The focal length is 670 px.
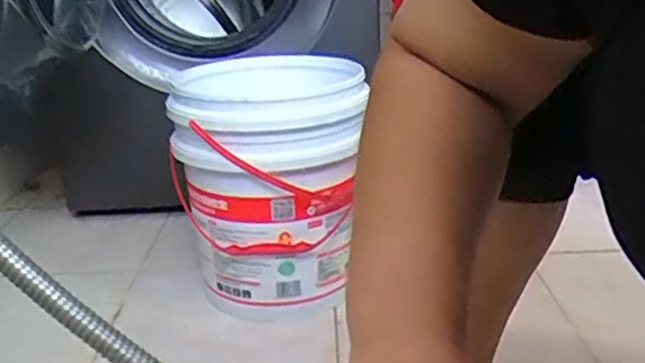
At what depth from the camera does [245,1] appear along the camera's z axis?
1.525 meters

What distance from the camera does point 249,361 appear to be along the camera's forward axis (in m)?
0.826

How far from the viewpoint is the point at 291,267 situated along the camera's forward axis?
2.853 feet

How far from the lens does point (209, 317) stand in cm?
90.2

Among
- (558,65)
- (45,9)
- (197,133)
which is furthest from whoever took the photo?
(45,9)

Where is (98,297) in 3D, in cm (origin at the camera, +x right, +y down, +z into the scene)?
(-34.0, 17.6, 102.4)

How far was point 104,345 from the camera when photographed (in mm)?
314

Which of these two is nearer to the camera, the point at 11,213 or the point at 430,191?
the point at 430,191

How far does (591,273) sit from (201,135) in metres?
0.608

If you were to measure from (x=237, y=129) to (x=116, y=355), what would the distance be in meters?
0.510

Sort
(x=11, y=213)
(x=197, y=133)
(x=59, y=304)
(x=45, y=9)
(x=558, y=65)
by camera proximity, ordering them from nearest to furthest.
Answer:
(x=59, y=304) → (x=558, y=65) → (x=197, y=133) → (x=45, y=9) → (x=11, y=213)

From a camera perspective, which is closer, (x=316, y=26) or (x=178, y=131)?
(x=178, y=131)

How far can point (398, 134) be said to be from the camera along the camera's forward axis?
0.368m

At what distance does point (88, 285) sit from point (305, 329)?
0.372 m

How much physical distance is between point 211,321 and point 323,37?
1.689 ft

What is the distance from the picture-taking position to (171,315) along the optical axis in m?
0.921

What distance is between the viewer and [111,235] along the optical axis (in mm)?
1177

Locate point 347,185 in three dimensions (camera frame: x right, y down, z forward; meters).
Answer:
(0.033, 0.005, 0.867)

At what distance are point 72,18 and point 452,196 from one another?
2.770ft

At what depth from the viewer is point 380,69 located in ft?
1.379

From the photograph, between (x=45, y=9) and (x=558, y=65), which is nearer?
(x=558, y=65)

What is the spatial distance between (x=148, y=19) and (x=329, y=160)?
0.536 metres

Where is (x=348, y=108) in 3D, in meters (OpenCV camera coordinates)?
(0.034, -0.093, 0.859)
